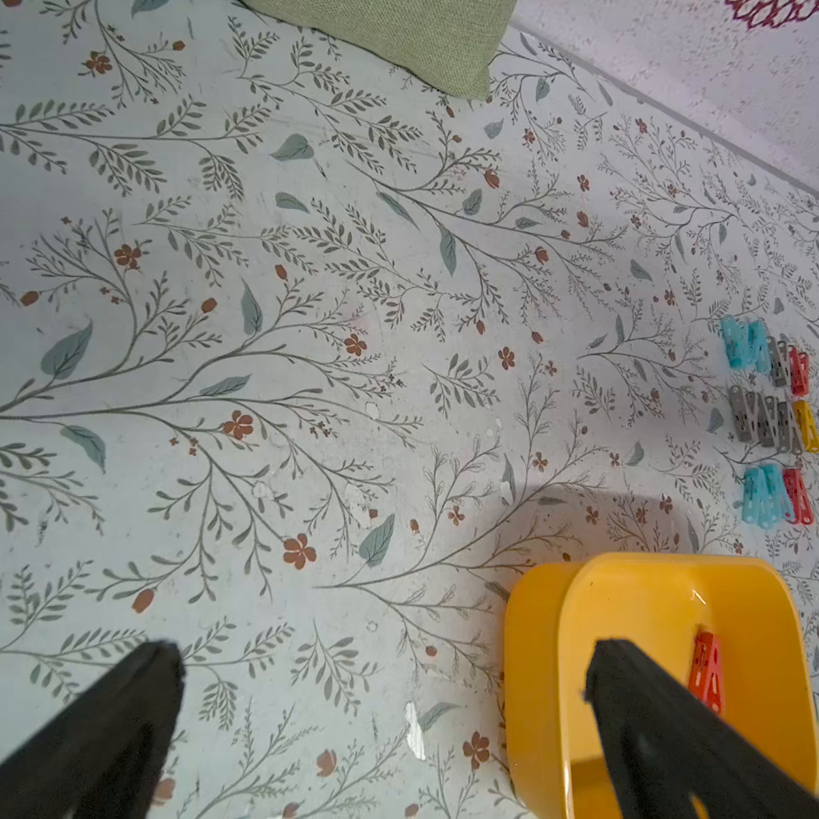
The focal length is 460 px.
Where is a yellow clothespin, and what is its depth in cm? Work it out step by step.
Pixel: (800, 405)
Endpoints: (800, 400), (814, 452)
Size in pixels = √((814 − 800)² + (452 − 400)²) = 54 px
Physical size ≈ 6.1 cm
Distance from the camera = focal length × physical size ÷ size in pixels = 460 × 6.1 ÷ 54 = 52.0 cm
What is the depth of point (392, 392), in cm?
31.4
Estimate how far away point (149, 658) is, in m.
0.081
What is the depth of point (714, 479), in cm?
45.7
